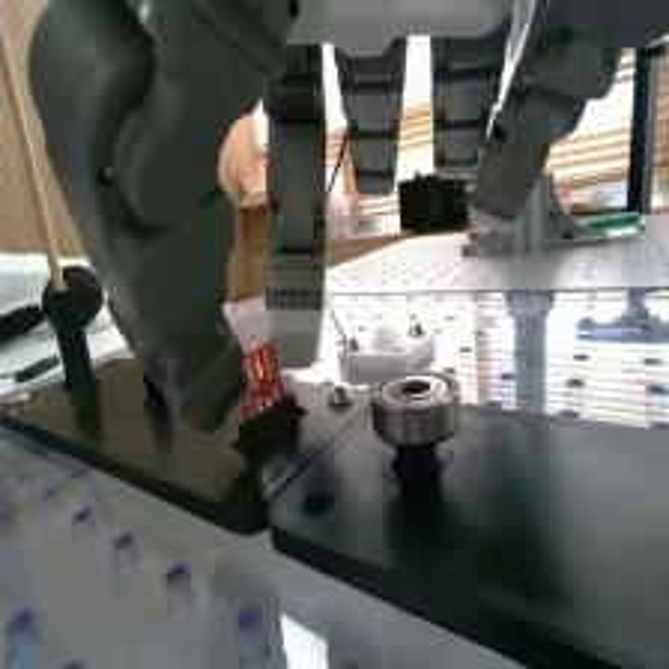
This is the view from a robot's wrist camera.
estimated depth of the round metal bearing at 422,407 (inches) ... 3.9
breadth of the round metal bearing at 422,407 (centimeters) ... 2.1
